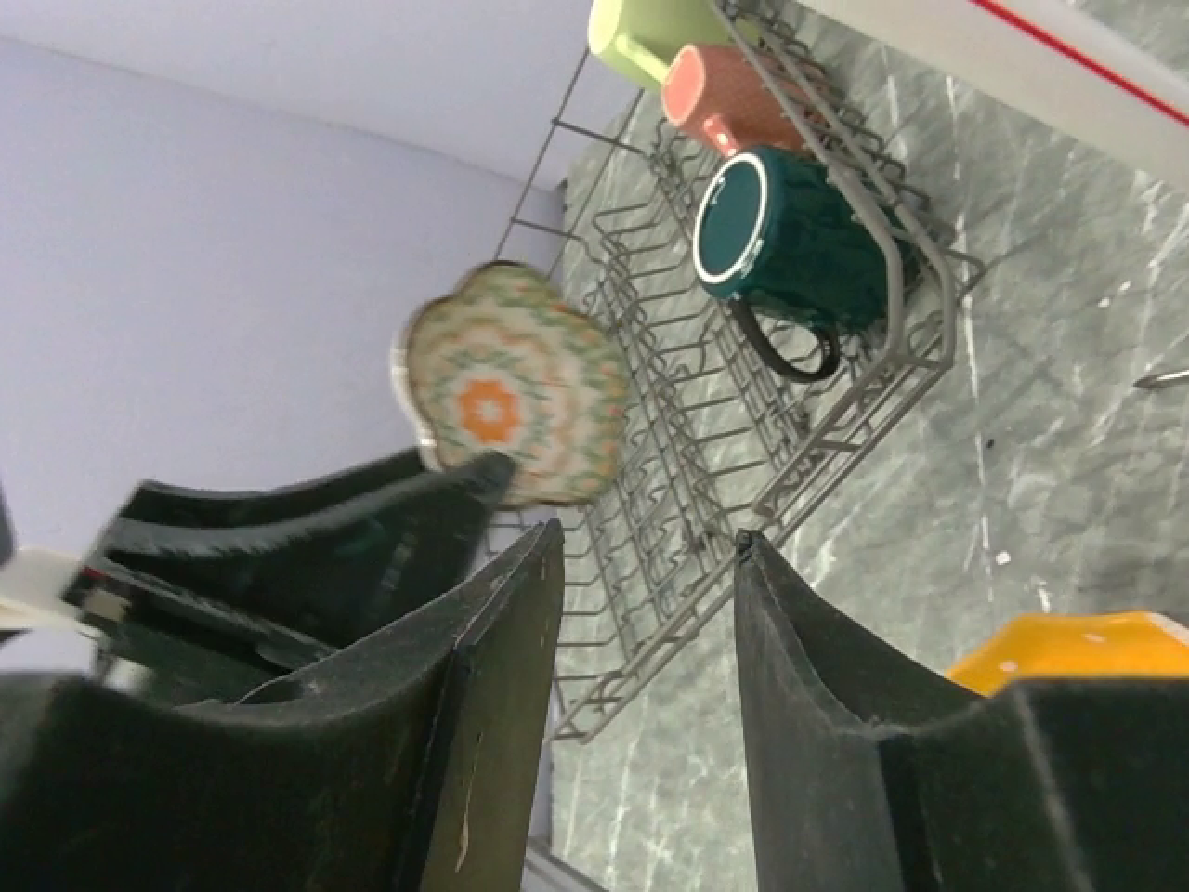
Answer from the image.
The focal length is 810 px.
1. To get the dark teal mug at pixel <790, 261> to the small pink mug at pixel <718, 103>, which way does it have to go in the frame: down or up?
Up
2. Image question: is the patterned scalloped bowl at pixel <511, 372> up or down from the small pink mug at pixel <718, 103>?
Down
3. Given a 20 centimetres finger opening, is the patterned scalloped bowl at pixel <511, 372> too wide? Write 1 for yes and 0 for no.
0
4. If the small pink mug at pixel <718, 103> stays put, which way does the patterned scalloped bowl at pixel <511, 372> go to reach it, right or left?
Right
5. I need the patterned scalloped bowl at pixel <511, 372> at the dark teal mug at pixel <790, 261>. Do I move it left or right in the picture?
Right
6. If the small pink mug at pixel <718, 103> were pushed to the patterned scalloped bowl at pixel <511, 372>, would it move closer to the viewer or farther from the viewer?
Closer
